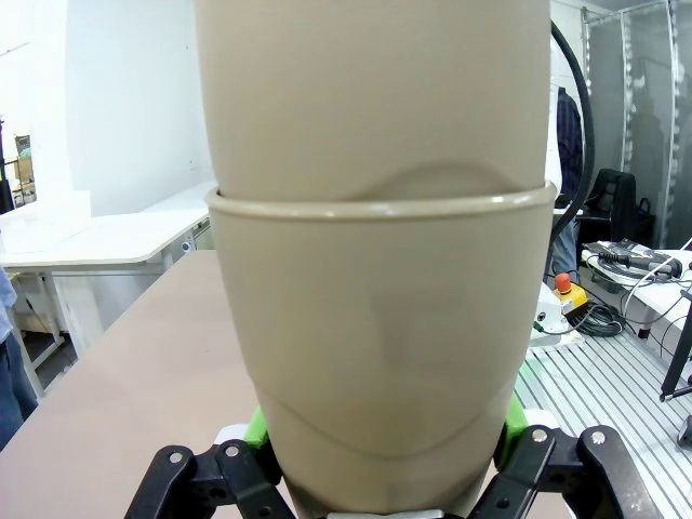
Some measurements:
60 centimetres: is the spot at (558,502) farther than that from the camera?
nope
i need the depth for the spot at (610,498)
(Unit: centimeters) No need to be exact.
I'd say 6 centimetres.
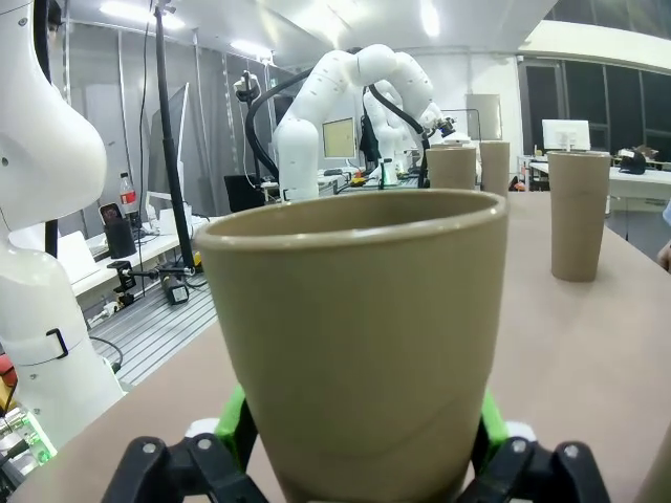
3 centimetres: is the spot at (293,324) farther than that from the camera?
yep
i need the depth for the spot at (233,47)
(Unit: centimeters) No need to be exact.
I'd say 449 centimetres.
